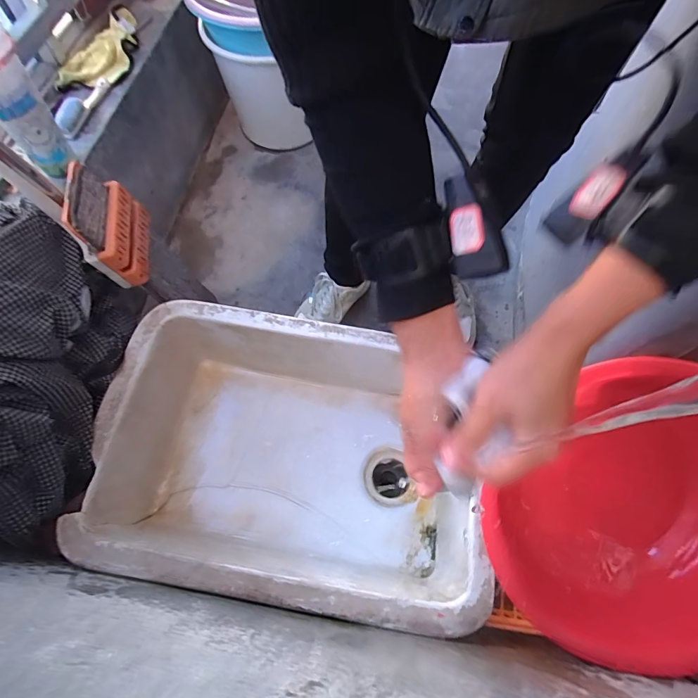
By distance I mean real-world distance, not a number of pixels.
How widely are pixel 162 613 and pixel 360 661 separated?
0.20 meters

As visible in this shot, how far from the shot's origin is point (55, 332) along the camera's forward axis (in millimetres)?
501

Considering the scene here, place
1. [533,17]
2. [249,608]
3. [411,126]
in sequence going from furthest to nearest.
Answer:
[249,608]
[533,17]
[411,126]

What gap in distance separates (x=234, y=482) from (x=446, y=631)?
1.327 ft

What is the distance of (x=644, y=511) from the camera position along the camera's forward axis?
0.59 m

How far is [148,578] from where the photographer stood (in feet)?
1.67

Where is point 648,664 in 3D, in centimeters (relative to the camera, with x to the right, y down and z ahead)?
(35.9, 37.8, 48.0)

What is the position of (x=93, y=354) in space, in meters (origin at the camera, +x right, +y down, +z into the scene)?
(-0.369, 0.009, 0.579)

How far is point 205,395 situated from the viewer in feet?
2.49

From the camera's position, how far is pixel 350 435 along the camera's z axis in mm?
759

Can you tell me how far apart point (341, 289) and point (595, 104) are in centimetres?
48.7

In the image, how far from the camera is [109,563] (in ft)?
1.68

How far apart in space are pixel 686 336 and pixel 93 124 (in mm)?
967

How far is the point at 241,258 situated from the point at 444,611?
2.655 feet

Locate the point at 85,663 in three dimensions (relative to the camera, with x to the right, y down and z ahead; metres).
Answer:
(-0.167, 0.199, 0.253)

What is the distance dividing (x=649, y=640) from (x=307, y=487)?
0.51 metres

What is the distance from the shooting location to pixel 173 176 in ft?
3.08

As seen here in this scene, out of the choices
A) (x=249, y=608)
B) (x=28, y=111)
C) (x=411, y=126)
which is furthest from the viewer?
(x=28, y=111)

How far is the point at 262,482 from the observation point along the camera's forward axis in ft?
2.35

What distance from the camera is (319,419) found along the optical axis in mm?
776

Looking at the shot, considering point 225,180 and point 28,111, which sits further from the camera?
point 225,180

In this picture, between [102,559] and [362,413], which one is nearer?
[102,559]

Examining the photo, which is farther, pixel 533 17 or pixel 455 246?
pixel 533 17
